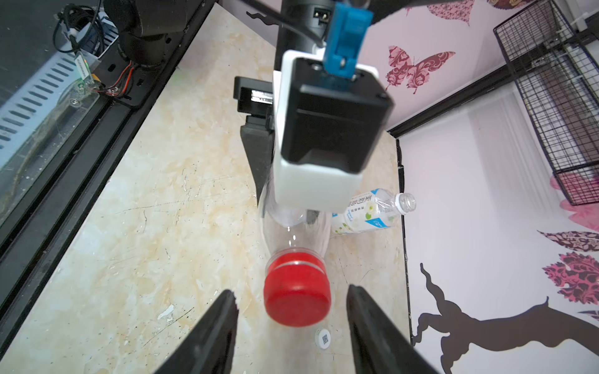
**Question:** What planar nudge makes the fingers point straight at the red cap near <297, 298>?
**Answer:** 0.2 centimetres to the right and 0.4 centimetres up should do it.

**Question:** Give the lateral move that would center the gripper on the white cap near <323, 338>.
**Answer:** Just about 5.8 centimetres to the right.

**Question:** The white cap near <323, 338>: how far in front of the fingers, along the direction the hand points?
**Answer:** Still 16.9 centimetres.

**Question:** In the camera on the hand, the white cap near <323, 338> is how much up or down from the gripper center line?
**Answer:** Move 34.4 centimetres down.

